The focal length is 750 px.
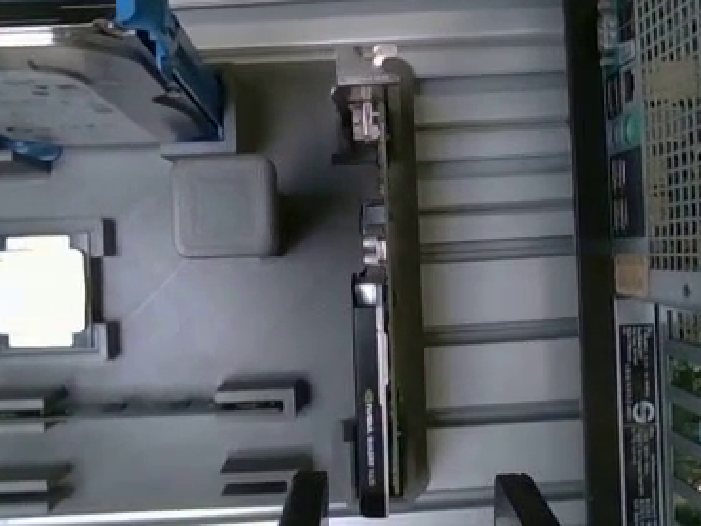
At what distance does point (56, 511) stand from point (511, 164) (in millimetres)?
270

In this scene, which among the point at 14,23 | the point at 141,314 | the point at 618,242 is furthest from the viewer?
the point at 141,314

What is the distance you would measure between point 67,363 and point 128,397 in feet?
0.10

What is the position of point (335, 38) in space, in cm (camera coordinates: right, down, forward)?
(-0.7, -10.6, 35.4)

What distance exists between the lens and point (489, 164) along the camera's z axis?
13.94 inches

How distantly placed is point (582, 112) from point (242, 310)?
0.584 ft

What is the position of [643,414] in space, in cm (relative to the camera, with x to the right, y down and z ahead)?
(13.2, 6.9, 33.6)

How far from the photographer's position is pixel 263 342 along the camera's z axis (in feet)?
1.15

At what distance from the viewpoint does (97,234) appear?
33.8 cm

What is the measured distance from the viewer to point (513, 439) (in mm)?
356

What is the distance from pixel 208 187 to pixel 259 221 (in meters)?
0.02

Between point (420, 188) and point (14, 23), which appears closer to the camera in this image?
point (14, 23)

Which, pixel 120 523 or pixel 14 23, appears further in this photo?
pixel 120 523

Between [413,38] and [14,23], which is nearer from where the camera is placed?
[14,23]

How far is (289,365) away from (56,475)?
0.12 meters

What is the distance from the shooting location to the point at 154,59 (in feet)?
0.73

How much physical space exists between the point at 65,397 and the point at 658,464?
27.3 centimetres

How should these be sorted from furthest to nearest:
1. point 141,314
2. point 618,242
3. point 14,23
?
point 141,314 → point 618,242 → point 14,23

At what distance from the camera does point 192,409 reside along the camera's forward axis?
339 mm

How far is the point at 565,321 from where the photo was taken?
0.35 m

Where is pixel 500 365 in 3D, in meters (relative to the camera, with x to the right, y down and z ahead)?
(0.071, 0.049, 0.355)

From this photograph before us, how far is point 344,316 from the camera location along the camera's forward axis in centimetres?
34.9

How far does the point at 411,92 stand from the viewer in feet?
1.15
